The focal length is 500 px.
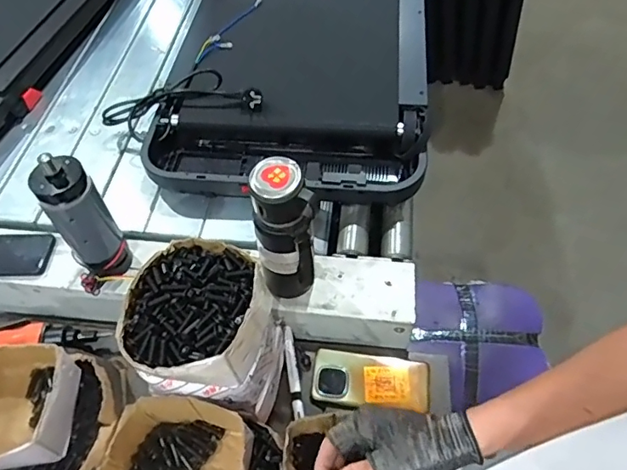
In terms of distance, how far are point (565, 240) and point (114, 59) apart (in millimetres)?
1400

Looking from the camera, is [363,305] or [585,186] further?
[585,186]

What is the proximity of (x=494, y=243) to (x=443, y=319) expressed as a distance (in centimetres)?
53.4

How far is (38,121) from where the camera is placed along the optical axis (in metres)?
0.973

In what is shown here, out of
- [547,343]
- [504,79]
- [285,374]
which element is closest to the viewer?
[285,374]

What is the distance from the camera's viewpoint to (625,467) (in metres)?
0.311

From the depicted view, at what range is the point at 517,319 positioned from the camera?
1.171 metres

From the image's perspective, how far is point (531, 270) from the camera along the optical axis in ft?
5.197

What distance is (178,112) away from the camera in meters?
0.872

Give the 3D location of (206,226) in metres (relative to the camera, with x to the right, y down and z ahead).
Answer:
(-0.181, -0.015, 0.836)

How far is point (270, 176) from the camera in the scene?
0.572 meters

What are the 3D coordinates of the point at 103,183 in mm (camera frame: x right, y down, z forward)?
(-377, -93, 879)

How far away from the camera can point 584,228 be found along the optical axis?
1657 mm

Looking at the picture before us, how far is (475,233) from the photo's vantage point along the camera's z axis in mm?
1609

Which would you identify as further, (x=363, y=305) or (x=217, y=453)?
(x=363, y=305)

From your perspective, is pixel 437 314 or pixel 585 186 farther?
pixel 585 186

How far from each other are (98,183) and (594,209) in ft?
5.002

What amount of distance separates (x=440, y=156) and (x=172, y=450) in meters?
1.332

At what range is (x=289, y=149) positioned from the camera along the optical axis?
89.3 centimetres

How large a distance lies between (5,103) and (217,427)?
0.765 metres

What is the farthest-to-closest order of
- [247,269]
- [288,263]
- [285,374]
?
[285,374]
[288,263]
[247,269]

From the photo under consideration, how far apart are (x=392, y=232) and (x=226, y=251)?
0.335 m

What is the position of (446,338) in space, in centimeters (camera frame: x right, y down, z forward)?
(28.8, 22.5, 112.1)
